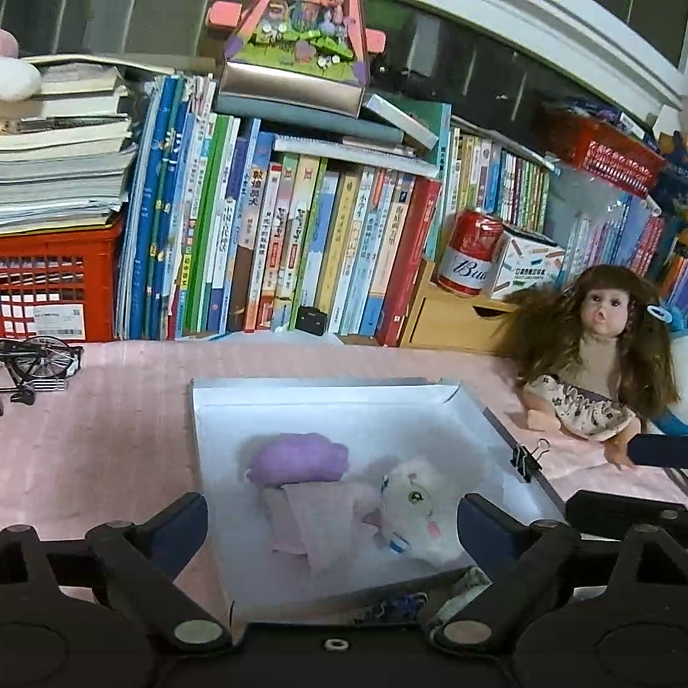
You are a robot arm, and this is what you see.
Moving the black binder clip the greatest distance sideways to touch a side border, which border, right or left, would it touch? left
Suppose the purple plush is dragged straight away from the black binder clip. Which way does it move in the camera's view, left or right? left
